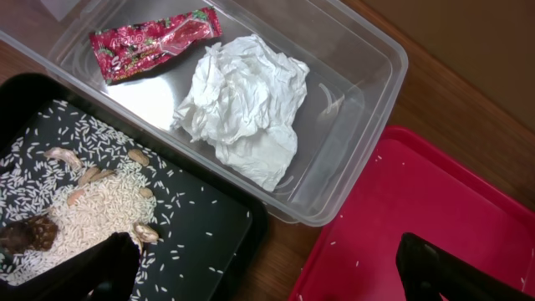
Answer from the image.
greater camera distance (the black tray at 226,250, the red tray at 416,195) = the red tray
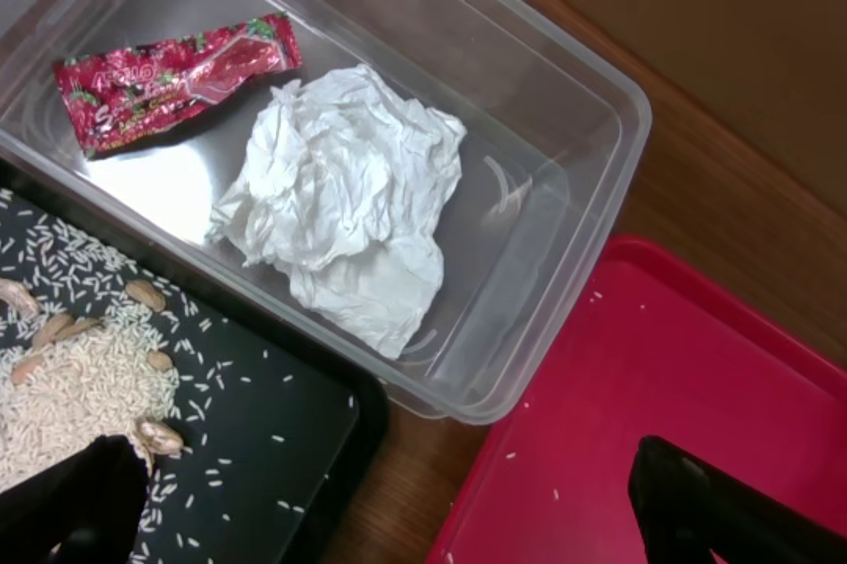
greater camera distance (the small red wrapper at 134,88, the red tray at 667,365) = the red tray
